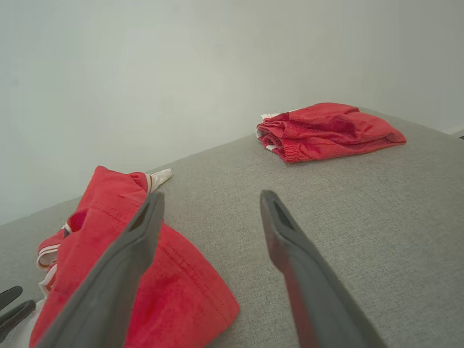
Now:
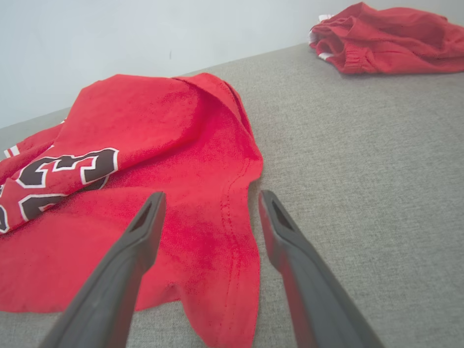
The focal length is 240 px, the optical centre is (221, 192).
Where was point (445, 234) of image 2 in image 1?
[384, 298]
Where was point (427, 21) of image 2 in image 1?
[339, 119]
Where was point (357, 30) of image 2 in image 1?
[290, 130]
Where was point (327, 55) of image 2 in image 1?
[272, 147]
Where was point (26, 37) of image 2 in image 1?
[7, 148]
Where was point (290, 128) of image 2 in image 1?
[250, 216]
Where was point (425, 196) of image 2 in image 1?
[364, 266]
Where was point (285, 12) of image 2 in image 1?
[236, 109]
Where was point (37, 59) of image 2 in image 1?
[17, 165]
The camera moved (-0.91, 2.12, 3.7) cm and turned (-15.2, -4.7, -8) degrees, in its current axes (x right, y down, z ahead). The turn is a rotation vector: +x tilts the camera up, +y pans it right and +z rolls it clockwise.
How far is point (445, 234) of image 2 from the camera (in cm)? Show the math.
Same point in image 1: (384, 298)
Lens distortion: too large to triangulate
Depth by eye ≈ 13.1 cm
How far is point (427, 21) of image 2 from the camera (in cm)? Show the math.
Same point in image 1: (339, 119)
Lens distortion: too large to triangulate
Depth by eye ≈ 21.5 cm
